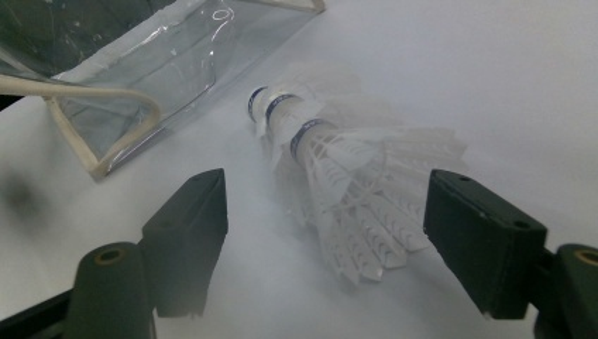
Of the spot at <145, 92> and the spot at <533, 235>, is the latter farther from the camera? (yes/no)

no

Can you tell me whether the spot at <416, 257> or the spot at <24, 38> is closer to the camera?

spot at <416, 257>

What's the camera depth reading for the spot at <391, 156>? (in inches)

5.8

